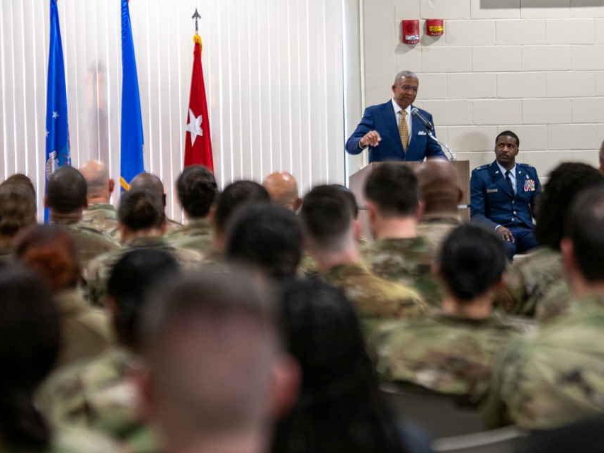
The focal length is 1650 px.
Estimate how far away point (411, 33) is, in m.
14.44
